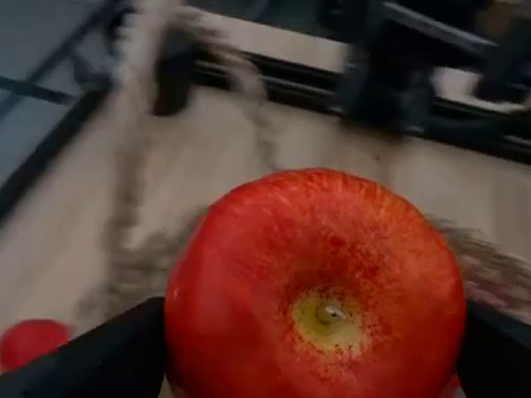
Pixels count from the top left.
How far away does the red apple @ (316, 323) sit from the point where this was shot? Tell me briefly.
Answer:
Seen from the camera, the red apple @ (316, 323) lies at a depth of 3.6in.
